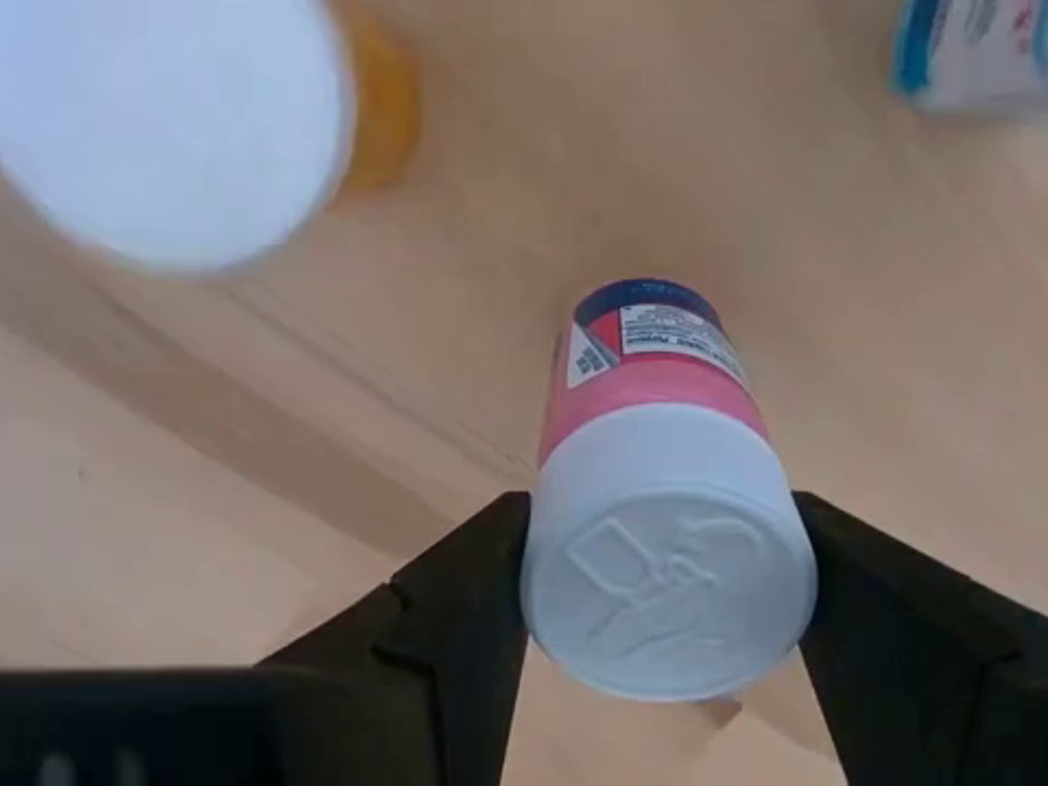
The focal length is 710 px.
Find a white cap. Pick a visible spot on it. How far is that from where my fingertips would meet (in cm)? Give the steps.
Where the fingertips would meet: at (664, 518), depth ≈ 10.9 cm
White cap: at (669, 579), depth ≈ 8.8 cm
Forward = object depth − fingertip depth = 8.8 − 10.9 = -2.1 cm
Right of the fingertips ≈ -0.1 cm
Down from the fingertips ≈ 0.4 cm
Total distance = √(forward² + right² + down²) = √((-2.1)² + (-0.1)² + 0.4²) = 2.1 cm
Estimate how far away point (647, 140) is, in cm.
15.2
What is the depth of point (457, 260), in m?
0.159
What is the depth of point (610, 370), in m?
0.110
